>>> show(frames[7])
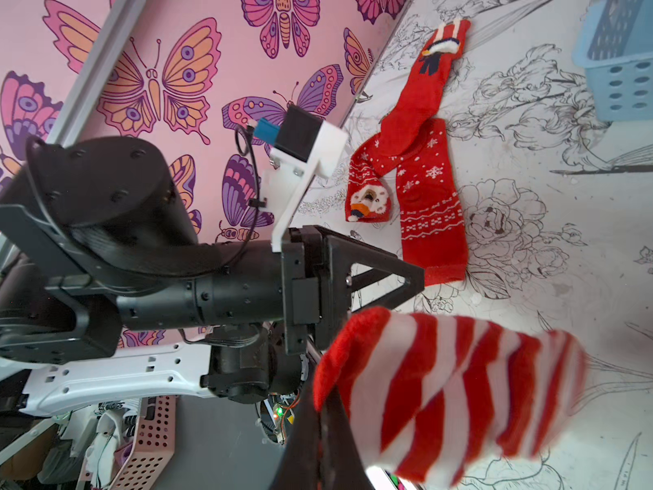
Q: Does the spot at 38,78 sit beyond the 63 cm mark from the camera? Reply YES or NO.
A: NO
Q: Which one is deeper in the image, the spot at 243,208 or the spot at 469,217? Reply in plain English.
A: The spot at 243,208 is further away.
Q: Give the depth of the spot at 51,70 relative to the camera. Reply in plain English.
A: Maybe 38.4 cm.
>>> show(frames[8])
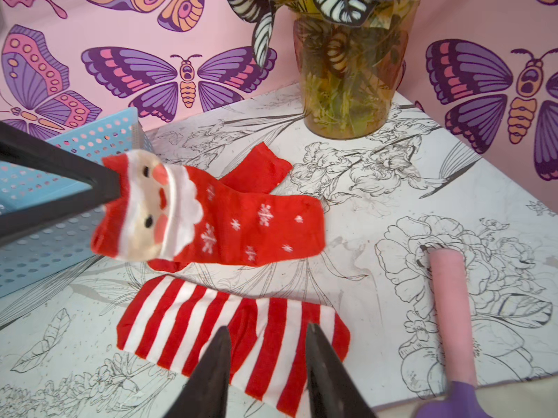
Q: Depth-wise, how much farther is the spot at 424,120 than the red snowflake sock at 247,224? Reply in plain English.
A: Looks like 10.4 cm.
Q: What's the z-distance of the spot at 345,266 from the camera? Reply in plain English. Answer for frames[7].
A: 17.5 cm, roughly.
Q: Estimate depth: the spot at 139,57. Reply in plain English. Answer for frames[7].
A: That's 43.6 cm.
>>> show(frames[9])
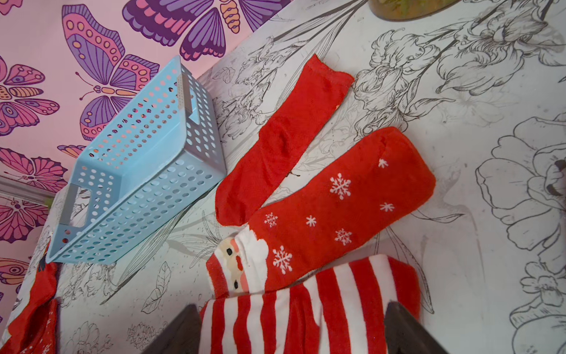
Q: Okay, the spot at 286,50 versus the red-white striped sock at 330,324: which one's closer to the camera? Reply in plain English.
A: I'd say the red-white striped sock at 330,324.
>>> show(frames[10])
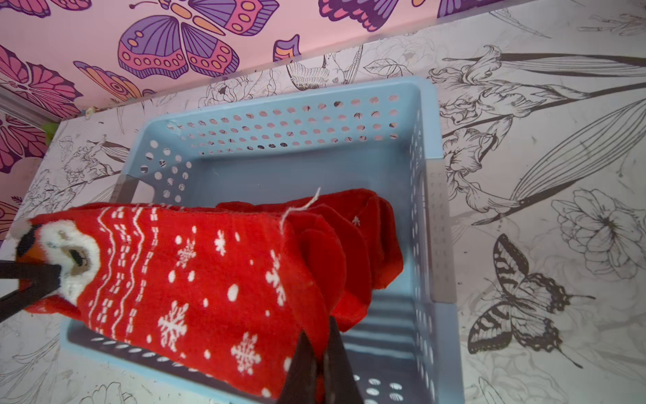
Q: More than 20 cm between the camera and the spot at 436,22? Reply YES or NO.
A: YES
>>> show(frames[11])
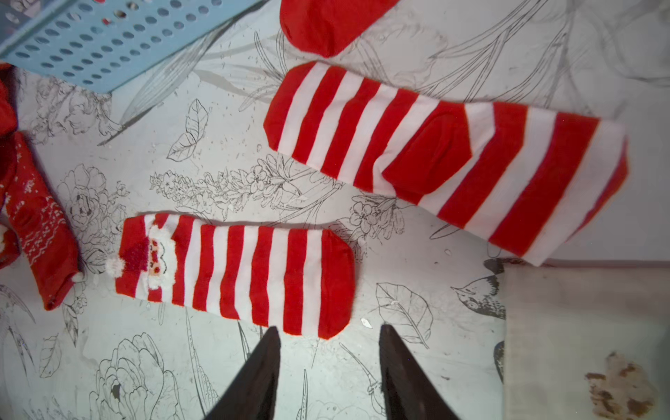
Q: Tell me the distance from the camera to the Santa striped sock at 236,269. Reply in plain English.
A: Its depth is about 20.7 cm.
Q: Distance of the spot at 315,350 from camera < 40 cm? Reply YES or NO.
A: YES
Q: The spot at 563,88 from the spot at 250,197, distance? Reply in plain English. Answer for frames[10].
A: They're about 33.3 cm apart.
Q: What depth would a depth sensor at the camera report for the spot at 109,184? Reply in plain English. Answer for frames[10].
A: Its depth is about 36.6 cm.
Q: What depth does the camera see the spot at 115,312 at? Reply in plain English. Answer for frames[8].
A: Around 26.6 cm.
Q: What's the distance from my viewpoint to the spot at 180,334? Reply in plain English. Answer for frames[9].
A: Maybe 8.0 cm.
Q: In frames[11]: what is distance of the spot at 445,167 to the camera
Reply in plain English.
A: Approximately 15.0 cm.
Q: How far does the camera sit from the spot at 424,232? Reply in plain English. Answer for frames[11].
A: Looks like 16.8 cm.
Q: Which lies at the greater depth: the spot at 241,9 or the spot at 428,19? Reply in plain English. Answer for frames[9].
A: The spot at 241,9 is deeper.
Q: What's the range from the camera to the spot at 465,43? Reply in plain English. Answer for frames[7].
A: Roughly 44.3 cm from the viewpoint.
